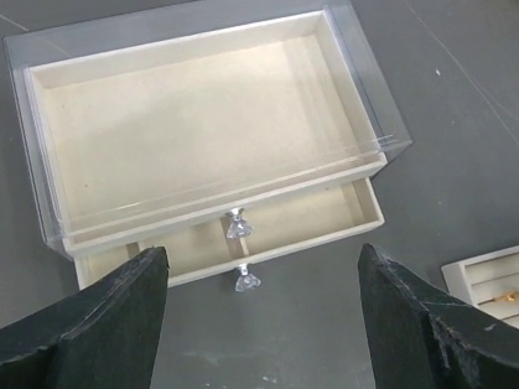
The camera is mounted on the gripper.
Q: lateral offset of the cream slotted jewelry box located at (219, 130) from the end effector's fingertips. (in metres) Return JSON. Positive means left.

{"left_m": 0.031}

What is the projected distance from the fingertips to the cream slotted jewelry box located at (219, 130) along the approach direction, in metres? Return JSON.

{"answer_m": 0.189}

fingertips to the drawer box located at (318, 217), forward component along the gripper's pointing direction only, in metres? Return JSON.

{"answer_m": 0.158}

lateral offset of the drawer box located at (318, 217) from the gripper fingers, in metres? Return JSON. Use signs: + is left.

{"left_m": -0.047}

